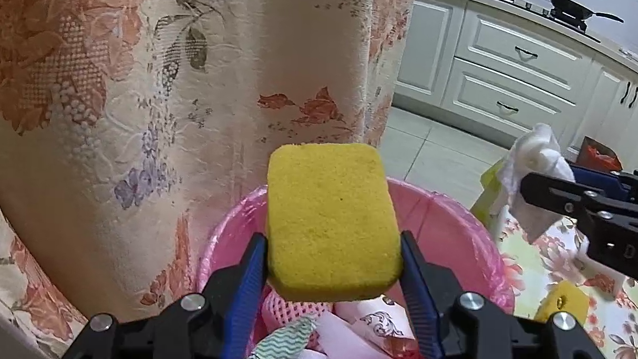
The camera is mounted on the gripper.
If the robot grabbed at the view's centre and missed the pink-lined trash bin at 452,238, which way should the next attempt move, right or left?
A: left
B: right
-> B: right
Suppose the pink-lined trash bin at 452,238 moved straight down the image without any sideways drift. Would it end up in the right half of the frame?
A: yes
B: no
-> A: yes
